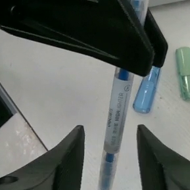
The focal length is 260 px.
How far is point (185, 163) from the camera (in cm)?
9.1
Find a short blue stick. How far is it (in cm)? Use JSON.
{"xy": [146, 93], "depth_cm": 39.1}
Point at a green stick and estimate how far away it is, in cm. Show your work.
Position in the image: (185, 72)
Endpoints: (184, 46), (188, 100)
Size in pixels = sqrt((188 - 184)**2 + (100 - 46)**2) = 54 px
Real size ~ 8.5 cm
Distance from the camera = focal length * real size / size in pixels = 260 * 8.5 / 54 = 40.9 cm
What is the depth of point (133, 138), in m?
0.388
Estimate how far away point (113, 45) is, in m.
0.115
